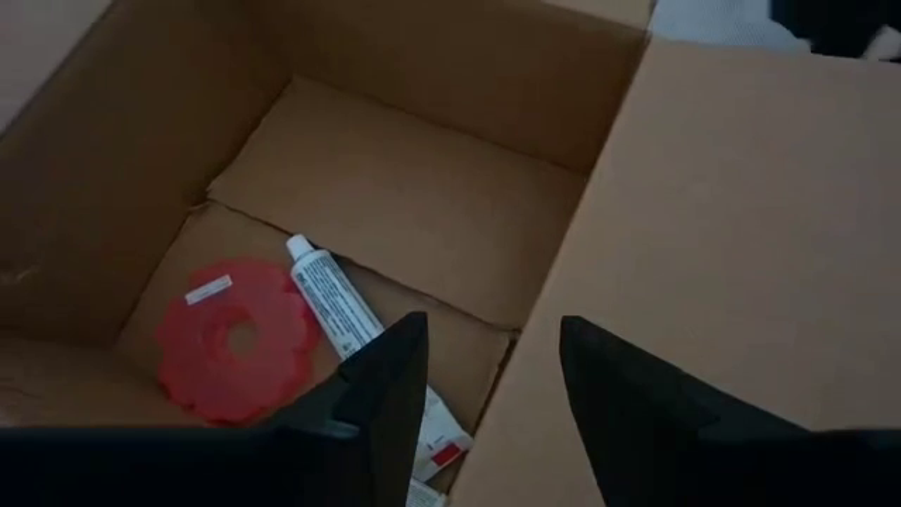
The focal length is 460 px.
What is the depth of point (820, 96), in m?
0.199
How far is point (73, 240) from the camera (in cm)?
31.6
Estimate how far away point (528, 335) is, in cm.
18.8
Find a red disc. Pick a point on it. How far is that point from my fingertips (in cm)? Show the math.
Where the fingertips would meet: pixel (496, 338), depth ≈ 11.0 cm
Red disc: pixel (230, 386), depth ≈ 32.8 cm
Forward = object depth - fingertip depth = 32.8 - 11.0 = 21.8 cm
Right of the fingertips ≈ -17.2 cm
Down from the fingertips ≈ 7.4 cm
Distance = sqrt(forward^2 + right^2 + down^2) = sqrt(21.8^2 + (-17.2)^2 + 7.4^2) = 28.7 cm
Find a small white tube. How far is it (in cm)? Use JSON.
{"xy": [352, 326], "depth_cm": 32.5}
